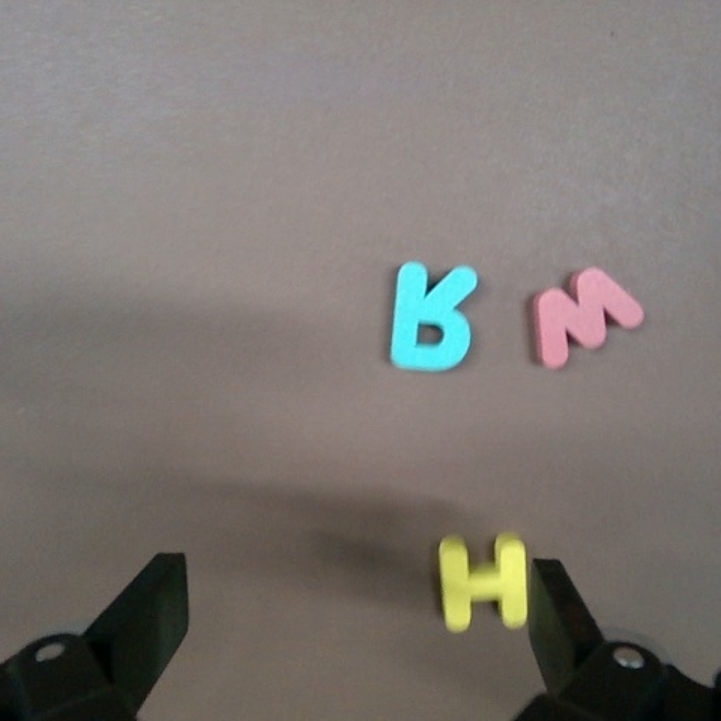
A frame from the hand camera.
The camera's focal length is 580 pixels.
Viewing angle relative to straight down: 9 degrees
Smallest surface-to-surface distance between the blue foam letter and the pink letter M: 2.0 centimetres
